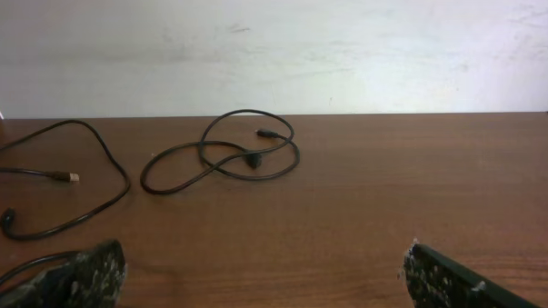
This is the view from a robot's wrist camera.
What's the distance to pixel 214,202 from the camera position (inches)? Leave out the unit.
15.1
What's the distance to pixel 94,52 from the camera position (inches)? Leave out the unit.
22.0
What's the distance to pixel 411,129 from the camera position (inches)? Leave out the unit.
22.4
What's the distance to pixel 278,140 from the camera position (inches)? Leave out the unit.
21.0
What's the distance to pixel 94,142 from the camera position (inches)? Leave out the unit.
20.8
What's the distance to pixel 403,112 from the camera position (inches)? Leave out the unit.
25.0
